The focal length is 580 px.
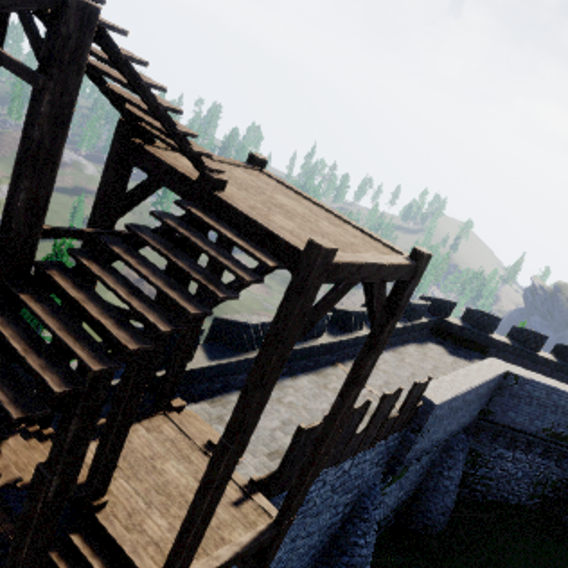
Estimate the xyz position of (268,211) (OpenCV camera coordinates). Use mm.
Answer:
(-195, -1030, 8410)

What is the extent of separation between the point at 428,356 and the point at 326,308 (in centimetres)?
1901

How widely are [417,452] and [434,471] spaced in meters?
6.84

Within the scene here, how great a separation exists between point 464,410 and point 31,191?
1994 cm

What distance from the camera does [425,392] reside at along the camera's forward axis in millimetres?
18906

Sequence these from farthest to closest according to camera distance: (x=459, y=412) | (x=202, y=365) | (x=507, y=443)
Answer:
(x=507, y=443) > (x=459, y=412) > (x=202, y=365)

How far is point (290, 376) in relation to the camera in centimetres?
1852

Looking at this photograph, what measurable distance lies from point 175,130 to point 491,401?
2239 cm

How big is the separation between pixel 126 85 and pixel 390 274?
435 cm

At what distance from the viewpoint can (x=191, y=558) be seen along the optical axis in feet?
27.8

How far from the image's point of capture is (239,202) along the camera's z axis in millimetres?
8166

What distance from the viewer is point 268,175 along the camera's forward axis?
11012mm

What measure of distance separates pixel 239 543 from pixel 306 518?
248 inches

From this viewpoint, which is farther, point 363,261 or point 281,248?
point 363,261

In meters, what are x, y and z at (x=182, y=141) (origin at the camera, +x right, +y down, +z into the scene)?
(-1.23, -1.75, 7.35)

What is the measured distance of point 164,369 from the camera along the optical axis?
14.0 m

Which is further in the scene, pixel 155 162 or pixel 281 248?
pixel 155 162

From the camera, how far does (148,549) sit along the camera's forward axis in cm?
942

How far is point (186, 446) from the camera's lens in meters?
12.2

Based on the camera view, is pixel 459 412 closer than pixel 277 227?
No

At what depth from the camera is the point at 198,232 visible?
291 inches

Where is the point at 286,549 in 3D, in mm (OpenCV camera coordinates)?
(108, 7622, 16095)

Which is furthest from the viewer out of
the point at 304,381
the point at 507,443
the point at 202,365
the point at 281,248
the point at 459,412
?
the point at 507,443
